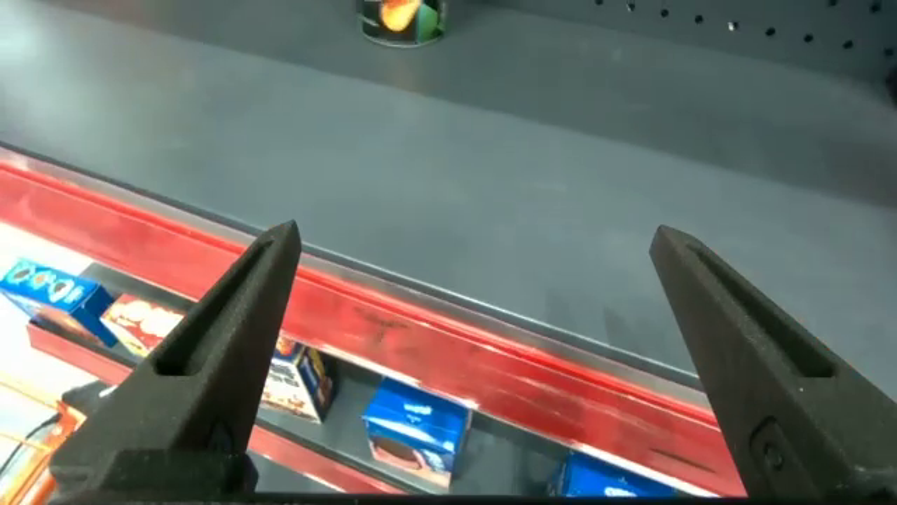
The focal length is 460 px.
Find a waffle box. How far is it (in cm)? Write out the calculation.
Location: (415, 422)
Opposite edges: (366, 412), (460, 449)
Size in the image = sqrt((460 - 366)^2 + (449 - 412)^2) = 101 px
Actual size ≈ 9.7 cm
Distance from the camera = focal length * actual size / size in the image = 460 * 9.7 / 101 = 44.2 cm
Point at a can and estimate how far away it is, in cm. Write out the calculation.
Location: (402, 23)
Opposite edges: (360, 23), (443, 23)
Size in the image = 443 - 360 = 83 px
Actual size ≈ 5.9 cm
Distance from the camera = focal length * actual size / size in the image = 460 * 5.9 / 83 = 32.7 cm
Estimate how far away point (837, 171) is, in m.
0.255
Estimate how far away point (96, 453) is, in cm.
6.2
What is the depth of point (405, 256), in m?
0.211
